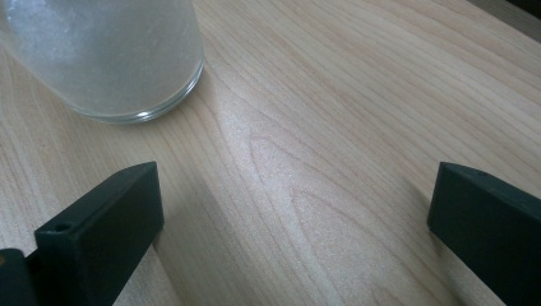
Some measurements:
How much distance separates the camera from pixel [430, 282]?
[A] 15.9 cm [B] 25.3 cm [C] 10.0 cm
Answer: C
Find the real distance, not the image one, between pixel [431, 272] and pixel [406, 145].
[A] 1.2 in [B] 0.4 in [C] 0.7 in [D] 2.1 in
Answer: D
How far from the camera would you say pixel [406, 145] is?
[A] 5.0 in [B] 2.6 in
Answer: A
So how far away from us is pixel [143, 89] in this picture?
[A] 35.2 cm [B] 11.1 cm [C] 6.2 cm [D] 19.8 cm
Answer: B
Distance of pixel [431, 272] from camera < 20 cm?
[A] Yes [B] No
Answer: A
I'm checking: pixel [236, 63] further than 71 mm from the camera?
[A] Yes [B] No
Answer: A
